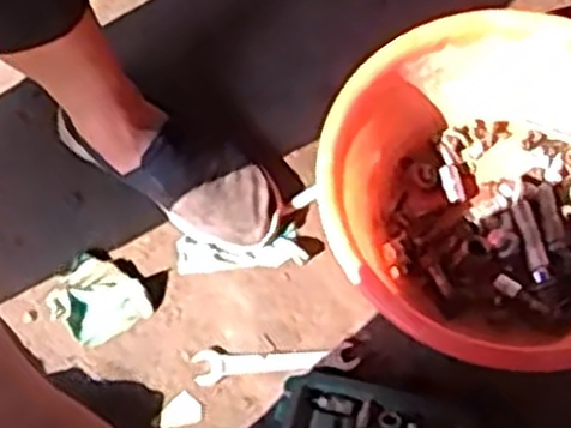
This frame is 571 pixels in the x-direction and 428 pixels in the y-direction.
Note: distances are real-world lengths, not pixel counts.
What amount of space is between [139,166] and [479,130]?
36.5cm

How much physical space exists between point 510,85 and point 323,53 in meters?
0.230

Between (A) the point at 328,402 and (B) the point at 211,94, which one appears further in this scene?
(B) the point at 211,94

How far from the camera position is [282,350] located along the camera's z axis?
3.007ft

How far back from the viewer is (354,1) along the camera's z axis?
112.2cm

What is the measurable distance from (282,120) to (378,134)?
129 mm

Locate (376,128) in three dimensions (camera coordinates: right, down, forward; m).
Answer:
(0.095, -0.089, 0.967)

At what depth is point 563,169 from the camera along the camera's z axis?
0.973 metres

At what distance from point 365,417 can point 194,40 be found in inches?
19.93

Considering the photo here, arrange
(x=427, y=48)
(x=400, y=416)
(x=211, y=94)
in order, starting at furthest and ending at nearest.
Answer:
1. (x=211, y=94)
2. (x=427, y=48)
3. (x=400, y=416)

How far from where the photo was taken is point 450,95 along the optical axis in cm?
99.2

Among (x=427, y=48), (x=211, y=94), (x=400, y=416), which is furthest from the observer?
(x=211, y=94)

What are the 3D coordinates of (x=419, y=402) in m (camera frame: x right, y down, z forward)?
(0.125, 0.175, 0.866)

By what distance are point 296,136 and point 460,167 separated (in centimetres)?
18.4

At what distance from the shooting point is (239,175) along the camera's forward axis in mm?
971

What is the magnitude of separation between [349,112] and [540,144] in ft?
0.722

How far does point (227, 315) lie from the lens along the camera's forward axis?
943 mm

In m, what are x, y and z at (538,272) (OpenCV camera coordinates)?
(0.251, 0.058, 0.918)

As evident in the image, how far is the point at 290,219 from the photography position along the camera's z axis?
974mm

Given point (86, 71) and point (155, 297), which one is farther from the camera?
point (155, 297)

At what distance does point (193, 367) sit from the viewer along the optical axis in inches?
36.61

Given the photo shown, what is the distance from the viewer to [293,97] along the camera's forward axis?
3.471 feet
